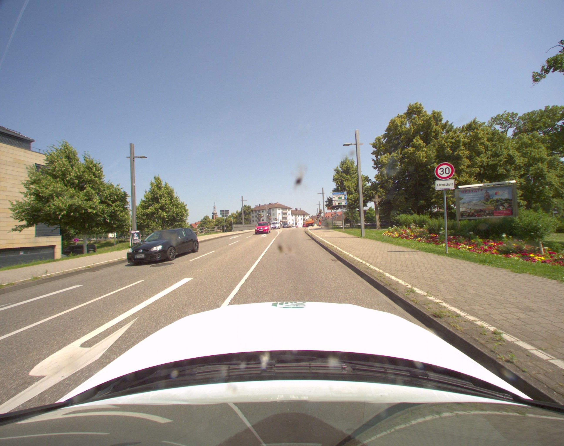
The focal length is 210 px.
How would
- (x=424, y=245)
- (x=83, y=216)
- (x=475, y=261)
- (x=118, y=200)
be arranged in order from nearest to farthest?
1. (x=475, y=261)
2. (x=424, y=245)
3. (x=83, y=216)
4. (x=118, y=200)

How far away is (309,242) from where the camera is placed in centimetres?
1530

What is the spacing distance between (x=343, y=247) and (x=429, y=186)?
2279 cm

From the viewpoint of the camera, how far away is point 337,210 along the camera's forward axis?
1149 inches

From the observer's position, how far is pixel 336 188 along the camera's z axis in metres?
28.5

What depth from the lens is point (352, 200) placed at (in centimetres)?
2568

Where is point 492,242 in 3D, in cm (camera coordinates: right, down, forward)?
(877, 86, 897)

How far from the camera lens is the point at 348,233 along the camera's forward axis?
18.4 m

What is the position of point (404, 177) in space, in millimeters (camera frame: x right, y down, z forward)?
(14128, -5214, 25154)

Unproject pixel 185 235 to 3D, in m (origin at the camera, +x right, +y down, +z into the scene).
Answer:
(-5.50, 0.74, 11.51)

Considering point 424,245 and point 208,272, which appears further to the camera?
point 424,245

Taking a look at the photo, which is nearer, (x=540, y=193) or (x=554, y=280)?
(x=554, y=280)

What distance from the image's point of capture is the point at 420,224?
19.5 m

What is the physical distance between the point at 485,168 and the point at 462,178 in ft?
24.7

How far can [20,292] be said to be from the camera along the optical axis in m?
5.87

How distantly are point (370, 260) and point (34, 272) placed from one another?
40.3 feet

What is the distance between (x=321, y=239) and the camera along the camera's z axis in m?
15.1

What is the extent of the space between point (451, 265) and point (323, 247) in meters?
6.68

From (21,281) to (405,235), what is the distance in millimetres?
17796

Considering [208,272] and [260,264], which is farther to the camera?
[260,264]

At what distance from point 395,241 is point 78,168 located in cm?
2001

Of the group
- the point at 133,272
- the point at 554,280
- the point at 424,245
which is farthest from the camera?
the point at 424,245

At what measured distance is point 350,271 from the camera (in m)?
6.40
